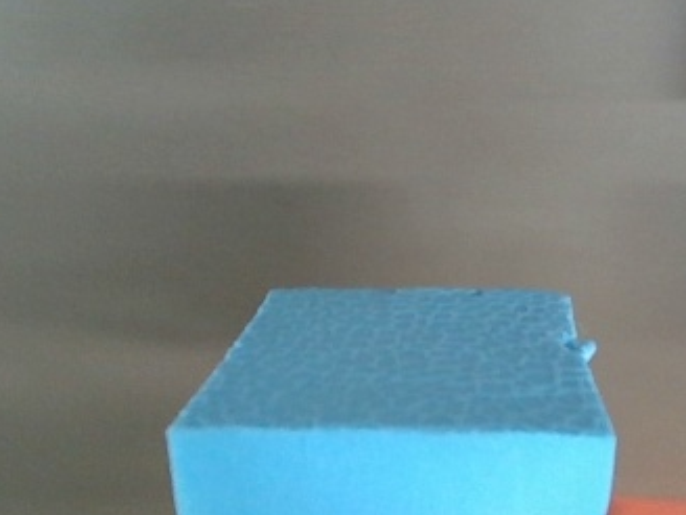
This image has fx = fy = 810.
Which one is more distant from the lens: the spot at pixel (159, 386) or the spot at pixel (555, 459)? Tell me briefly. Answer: Probably the spot at pixel (159, 386).
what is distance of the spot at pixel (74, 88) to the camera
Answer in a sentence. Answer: It's about 30.2 cm away.
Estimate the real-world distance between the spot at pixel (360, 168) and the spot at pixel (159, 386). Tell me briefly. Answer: Somewhere around 12.8 cm.
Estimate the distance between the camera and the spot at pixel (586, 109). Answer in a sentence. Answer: The depth is 26.9 cm.
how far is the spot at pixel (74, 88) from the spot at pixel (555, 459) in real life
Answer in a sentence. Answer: My estimate is 24.7 cm.
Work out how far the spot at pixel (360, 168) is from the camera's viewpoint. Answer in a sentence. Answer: It's 29.4 cm away.
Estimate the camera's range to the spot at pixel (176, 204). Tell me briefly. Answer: Roughly 31.3 cm from the viewpoint.
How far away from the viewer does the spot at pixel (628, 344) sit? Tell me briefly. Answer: Roughly 30.2 cm from the viewpoint.
